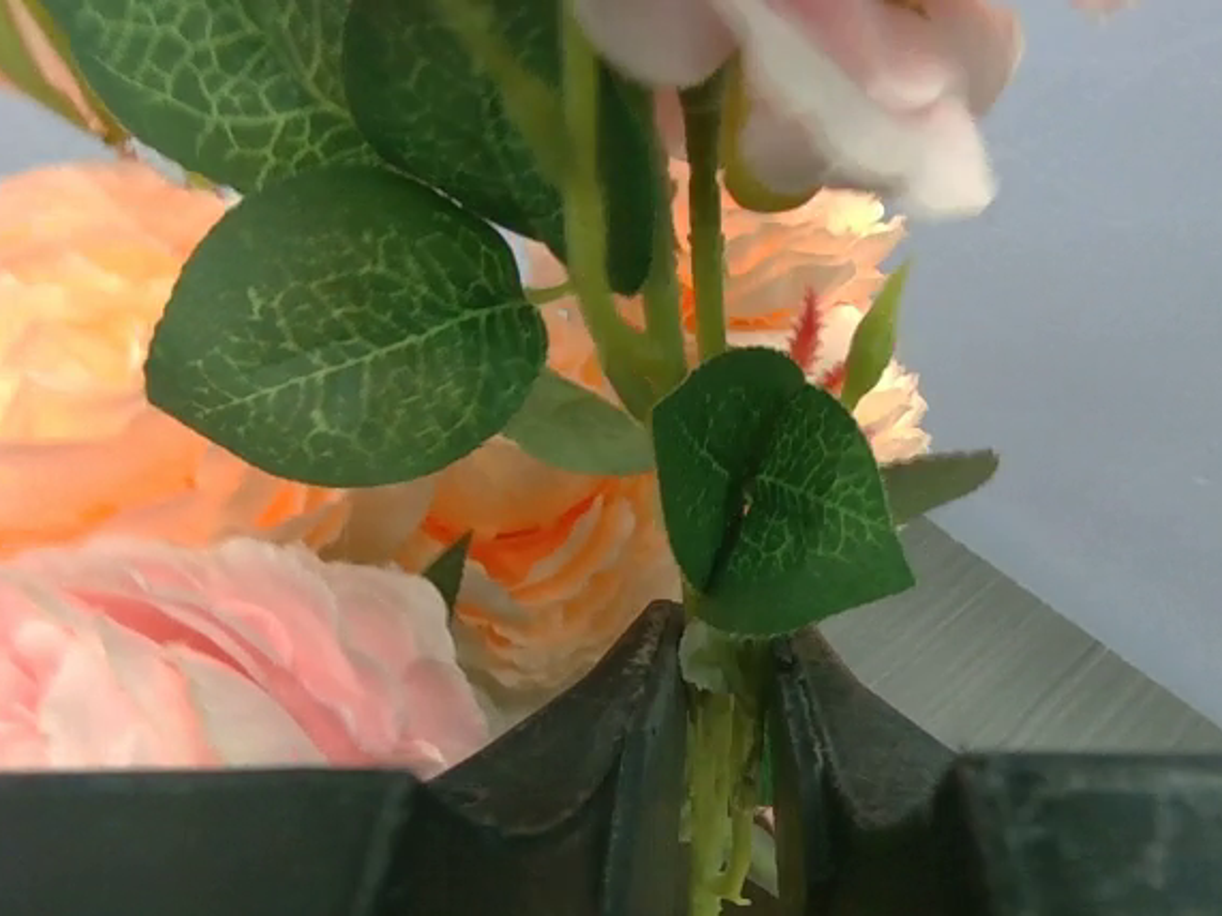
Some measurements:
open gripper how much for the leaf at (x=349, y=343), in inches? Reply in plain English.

The leaf at (x=349, y=343) has a width of 1.6 in.

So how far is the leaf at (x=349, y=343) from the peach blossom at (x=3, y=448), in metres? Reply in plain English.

The 3D distance between the leaf at (x=349, y=343) and the peach blossom at (x=3, y=448) comes to 0.056 m.

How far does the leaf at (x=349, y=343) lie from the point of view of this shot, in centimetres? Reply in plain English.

Along the camera's viewing axis, the leaf at (x=349, y=343) is 10.9 cm out.

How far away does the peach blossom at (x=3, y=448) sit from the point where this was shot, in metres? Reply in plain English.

The peach blossom at (x=3, y=448) sits 0.123 m from the camera.

